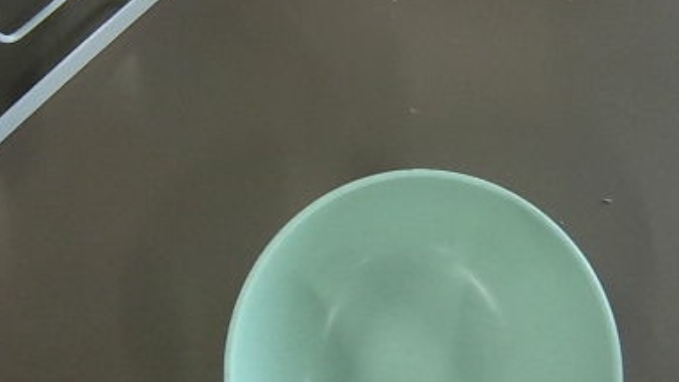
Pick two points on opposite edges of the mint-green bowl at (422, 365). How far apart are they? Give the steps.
True span ≈ 13.5 cm
Edges: (224, 363), (623, 363)
Apparent span = 623 - 224 = 399 px
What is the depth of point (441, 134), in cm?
35.9
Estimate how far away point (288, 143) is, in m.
0.355
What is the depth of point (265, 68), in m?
0.363
